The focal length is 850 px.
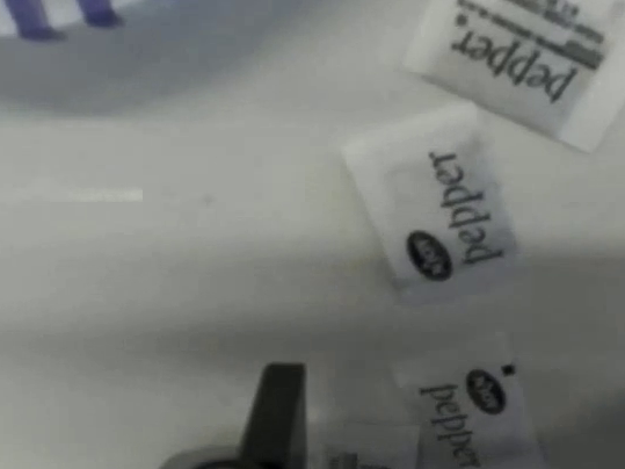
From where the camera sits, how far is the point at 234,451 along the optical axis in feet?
0.635

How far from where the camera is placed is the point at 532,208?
0.161 metres

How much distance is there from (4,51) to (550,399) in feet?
0.418

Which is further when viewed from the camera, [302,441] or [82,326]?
[82,326]

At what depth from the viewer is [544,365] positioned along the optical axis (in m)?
0.176

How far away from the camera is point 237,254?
0.171 m

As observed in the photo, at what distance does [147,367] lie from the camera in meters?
0.185

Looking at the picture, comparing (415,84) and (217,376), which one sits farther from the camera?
(217,376)

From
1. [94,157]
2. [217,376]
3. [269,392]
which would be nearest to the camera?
[269,392]

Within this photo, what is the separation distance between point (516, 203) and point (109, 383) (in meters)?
0.096

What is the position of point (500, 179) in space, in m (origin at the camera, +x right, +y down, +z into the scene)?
(0.035, -0.010, 0.159)

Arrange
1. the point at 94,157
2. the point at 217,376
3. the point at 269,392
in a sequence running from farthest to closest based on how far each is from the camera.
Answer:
the point at 217,376, the point at 94,157, the point at 269,392

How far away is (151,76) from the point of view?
0.156 meters

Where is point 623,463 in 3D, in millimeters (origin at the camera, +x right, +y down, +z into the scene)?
(71, 52, 187)

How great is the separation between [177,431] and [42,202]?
60 mm

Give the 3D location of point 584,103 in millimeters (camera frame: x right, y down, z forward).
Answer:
(48, -23, 151)

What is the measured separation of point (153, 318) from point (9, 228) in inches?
1.29

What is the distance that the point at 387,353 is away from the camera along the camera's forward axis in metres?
0.178

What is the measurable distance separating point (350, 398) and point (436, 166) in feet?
0.188

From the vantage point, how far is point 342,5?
0.147 m

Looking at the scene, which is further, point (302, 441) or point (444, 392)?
point (444, 392)

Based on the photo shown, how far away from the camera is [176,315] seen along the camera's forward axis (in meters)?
0.178

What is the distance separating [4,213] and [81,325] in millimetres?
28
